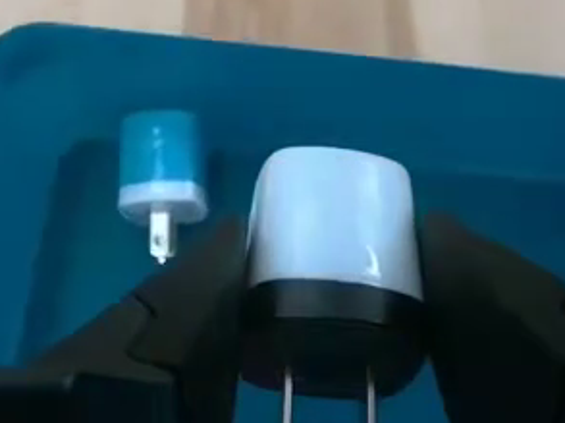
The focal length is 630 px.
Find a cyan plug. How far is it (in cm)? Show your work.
Location: (162, 165)
Edges: (118, 187), (205, 187)
Size in pixels = 205 - 118 = 87 px
Real size: about 2.9 cm
Depth = focal length * real size / size in pixels = 630 * 2.9 / 87 = 21.0 cm
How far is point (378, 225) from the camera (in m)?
0.101
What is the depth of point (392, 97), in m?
0.213
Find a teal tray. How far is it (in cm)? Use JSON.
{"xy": [562, 165], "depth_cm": 24.8}
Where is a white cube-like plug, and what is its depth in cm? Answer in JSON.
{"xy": [330, 226], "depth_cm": 9.9}
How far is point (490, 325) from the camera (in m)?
0.074
